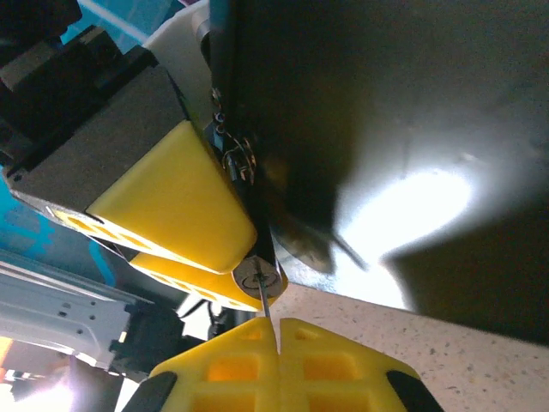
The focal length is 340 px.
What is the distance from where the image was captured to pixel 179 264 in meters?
0.129

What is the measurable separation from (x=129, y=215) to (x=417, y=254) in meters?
0.067

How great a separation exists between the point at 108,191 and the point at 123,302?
392mm

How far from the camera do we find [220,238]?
0.285ft

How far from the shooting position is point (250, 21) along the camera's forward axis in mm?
70

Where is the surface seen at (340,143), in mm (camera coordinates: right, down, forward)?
(13, -14, 69)

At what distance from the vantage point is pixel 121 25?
513mm

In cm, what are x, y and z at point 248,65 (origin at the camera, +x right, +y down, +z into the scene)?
(-0.7, -3.5, 8.1)

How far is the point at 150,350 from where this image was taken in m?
0.402

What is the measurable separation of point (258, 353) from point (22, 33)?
12.6cm

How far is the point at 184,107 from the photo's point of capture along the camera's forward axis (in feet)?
0.311

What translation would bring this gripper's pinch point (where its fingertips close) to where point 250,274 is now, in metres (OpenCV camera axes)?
(-0.009, -0.016, 0.005)

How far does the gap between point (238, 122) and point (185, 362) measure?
2.75 inches

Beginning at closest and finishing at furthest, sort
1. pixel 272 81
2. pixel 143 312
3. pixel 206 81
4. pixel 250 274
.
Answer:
pixel 272 81 → pixel 250 274 → pixel 206 81 → pixel 143 312

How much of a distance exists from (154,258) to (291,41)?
0.101 m

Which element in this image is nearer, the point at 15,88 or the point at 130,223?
the point at 130,223

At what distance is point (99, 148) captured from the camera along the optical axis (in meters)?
0.092

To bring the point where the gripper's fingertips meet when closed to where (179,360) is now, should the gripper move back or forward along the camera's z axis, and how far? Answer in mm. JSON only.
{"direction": "back", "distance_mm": 25}

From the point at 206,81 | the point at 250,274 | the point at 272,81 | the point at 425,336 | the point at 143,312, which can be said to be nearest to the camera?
the point at 272,81

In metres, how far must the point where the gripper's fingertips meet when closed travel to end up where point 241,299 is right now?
0.026

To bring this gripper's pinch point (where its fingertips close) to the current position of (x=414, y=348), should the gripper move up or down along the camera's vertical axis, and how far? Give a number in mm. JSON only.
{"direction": "down", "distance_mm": 64}

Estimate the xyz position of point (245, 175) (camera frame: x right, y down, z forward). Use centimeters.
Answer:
(-1.0, -1.2, 11.6)

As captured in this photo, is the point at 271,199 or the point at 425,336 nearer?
the point at 271,199

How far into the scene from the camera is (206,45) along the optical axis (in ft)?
0.428

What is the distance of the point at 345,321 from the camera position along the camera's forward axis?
307 mm

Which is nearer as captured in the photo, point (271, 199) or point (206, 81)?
point (271, 199)

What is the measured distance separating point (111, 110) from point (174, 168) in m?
0.034
